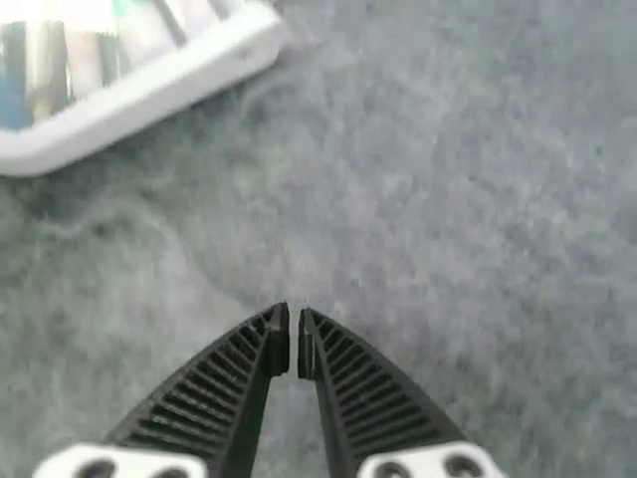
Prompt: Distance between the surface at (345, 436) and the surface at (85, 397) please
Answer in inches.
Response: 4.1 inches

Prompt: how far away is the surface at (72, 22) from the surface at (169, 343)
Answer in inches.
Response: 5.9 inches

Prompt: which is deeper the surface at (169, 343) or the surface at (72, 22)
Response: The surface at (72, 22)

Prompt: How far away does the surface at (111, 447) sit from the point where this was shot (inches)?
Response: 3.0 inches

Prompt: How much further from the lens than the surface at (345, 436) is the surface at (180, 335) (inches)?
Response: 2.9 inches

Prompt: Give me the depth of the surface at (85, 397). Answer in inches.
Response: 5.8 inches

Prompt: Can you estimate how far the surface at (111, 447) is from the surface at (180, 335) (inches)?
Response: 3.2 inches

